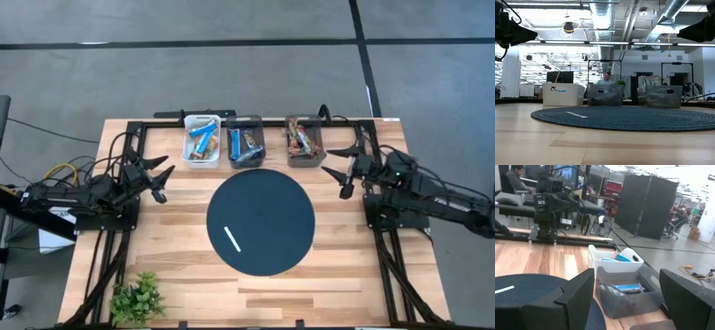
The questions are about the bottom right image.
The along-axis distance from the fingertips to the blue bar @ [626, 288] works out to 12 in.
